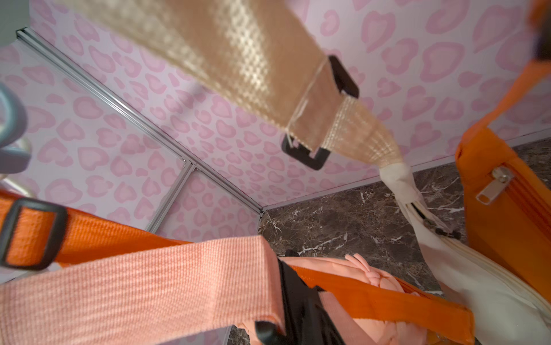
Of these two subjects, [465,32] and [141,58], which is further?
[141,58]

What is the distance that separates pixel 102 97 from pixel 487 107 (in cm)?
101.1

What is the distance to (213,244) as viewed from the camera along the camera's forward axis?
0.263ft

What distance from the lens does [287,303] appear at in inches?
2.71

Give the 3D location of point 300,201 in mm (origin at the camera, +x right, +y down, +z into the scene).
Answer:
(100, 110, 729)

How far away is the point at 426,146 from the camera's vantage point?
43.4cm

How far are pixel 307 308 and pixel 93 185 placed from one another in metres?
0.802

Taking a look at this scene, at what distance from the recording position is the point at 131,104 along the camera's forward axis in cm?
68.6

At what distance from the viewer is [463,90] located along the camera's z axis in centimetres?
35.5

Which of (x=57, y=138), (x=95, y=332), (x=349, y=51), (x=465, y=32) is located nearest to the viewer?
(x=95, y=332)

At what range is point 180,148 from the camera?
784 mm

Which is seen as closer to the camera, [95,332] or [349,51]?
[95,332]

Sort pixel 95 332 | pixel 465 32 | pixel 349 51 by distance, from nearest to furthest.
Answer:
pixel 95 332 → pixel 465 32 → pixel 349 51

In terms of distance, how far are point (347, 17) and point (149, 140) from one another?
29.61 inches

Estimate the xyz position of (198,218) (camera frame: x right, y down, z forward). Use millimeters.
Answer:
(-279, 164, 706)

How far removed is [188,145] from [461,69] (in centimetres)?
79.0

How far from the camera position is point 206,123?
2.181 feet

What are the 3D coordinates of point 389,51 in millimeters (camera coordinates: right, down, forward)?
(234, -226, 391)

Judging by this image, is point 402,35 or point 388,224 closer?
point 402,35

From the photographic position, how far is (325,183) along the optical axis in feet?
2.213

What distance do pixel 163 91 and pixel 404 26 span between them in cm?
65.7

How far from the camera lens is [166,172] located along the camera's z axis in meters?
0.794

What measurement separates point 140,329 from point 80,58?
878 mm
